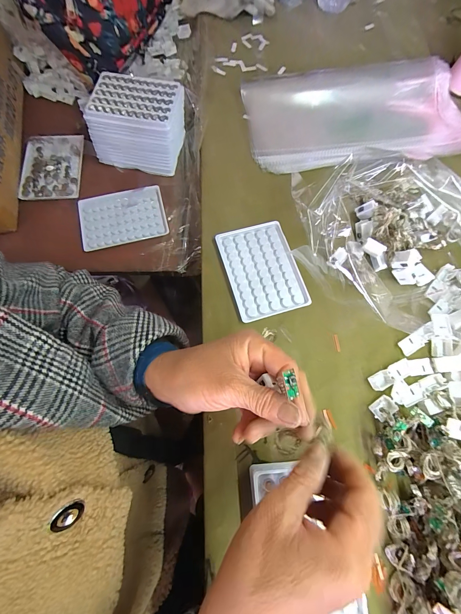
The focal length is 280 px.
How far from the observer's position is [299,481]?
7.32 inches

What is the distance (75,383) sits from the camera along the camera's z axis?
0.226 m

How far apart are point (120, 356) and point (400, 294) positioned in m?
0.362

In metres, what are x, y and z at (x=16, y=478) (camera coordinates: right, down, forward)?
(-0.141, 0.113, 0.182)

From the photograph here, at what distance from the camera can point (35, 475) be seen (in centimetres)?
18.7

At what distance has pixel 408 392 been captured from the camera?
329 mm

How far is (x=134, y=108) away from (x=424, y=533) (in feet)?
2.066

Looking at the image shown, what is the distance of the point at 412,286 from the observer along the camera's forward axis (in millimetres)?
378

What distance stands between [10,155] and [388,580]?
737 mm

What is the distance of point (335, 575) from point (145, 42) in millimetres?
758

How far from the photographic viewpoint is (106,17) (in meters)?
0.446

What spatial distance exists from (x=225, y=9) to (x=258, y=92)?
20.6cm

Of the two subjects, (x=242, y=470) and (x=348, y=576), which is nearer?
(x=348, y=576)

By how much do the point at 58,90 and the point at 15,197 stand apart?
10.02 inches

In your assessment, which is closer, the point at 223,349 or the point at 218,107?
the point at 223,349

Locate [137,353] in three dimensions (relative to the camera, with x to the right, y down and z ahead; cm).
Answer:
(-8.1, 4.1, 24.2)

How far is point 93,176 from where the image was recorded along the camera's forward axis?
0.485m

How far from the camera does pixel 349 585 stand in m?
0.147

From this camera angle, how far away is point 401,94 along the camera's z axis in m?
0.464

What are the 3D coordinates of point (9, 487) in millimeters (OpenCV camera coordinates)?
(-148, 121, 185)

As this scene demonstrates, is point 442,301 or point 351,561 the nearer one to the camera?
point 351,561

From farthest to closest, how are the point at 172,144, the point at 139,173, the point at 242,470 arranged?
the point at 139,173 > the point at 172,144 > the point at 242,470

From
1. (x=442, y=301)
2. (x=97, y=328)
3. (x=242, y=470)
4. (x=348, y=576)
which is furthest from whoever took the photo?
(x=442, y=301)
